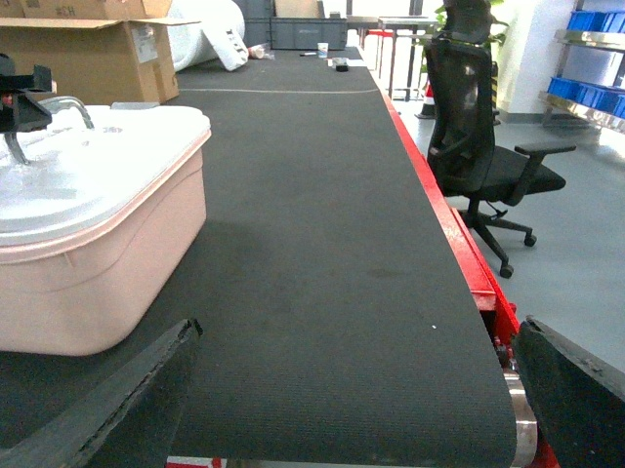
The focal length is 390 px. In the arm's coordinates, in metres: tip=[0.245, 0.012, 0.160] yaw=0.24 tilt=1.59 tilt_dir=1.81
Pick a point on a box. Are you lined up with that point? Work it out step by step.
Box: pixel (98, 283)
Going straight down, the gripper lands: below the image
Gap right in the image ≈ -0.190 m
Gap up in the image ≈ 0.182 m
Image right, in the arm's axes = (cos(yaw), sin(yaw)) = (cos(0.24), sin(0.24)) = (0.971, 0.238)
Image up, in the arm's axes = (-sin(yaw), cos(yaw)) = (-0.238, 0.971)
Move = gap right × image right + gap up × image up = -0.190 × (0.971, 0.238) + 0.182 × (-0.238, 0.971) = (-0.228, 0.132) m
Goal = tip + move = (0.245, 0.012) + (-0.228, 0.132) = (0.017, 0.144) m
Length of the move = √((-0.228)² + 0.132²) = 0.263 m
Lined up (within 0.02 m)? 0.263 ≥ 0.02, so no
